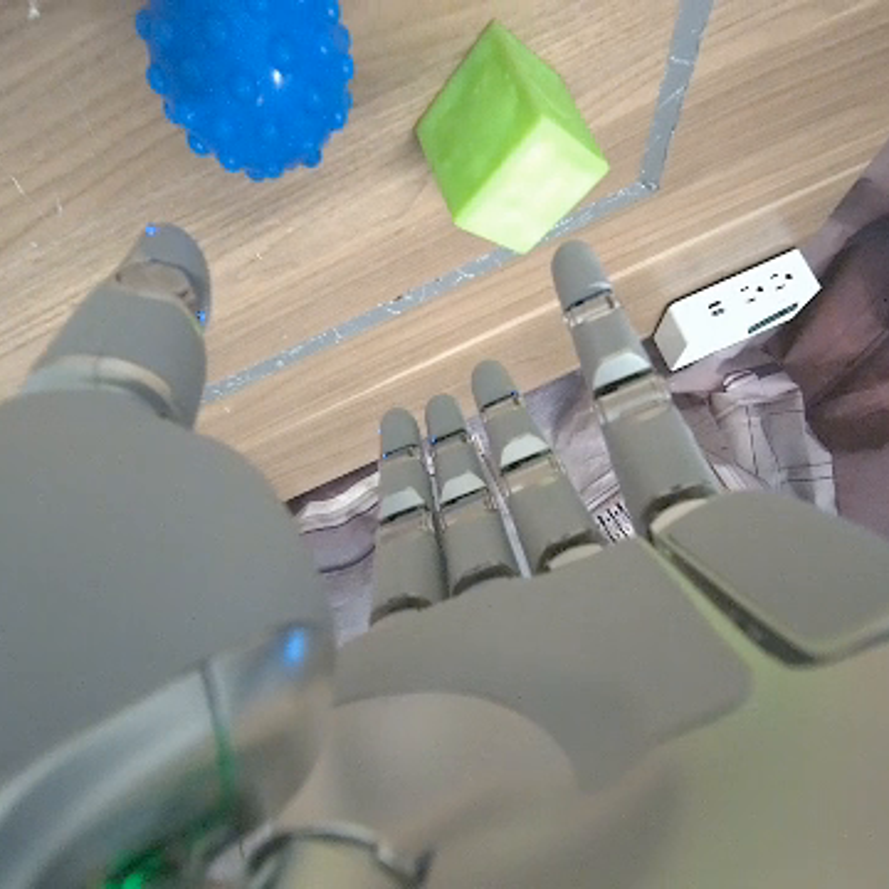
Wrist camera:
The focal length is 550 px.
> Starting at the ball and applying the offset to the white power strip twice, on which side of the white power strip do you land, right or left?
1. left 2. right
2
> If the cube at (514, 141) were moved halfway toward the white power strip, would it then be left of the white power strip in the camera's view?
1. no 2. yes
2
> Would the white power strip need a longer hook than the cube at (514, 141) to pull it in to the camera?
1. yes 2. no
1
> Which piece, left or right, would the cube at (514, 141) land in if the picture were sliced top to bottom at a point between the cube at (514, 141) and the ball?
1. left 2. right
2
